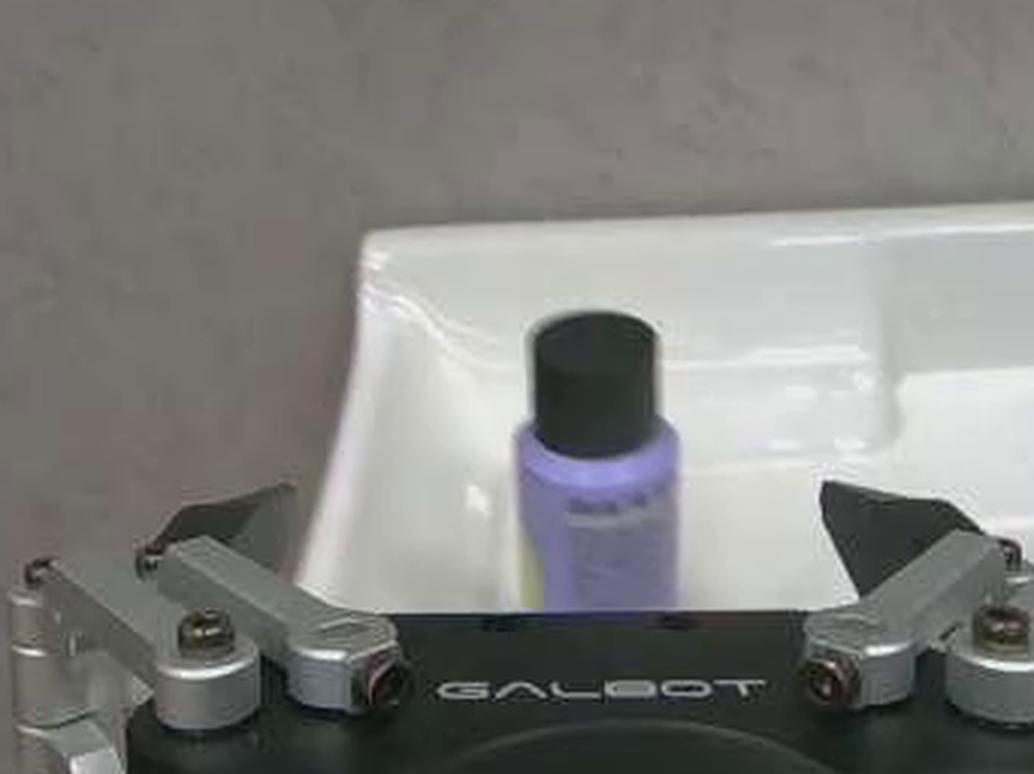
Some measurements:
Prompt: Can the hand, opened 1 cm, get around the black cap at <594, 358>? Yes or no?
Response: no

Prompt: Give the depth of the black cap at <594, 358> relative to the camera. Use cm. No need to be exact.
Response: about 30 cm

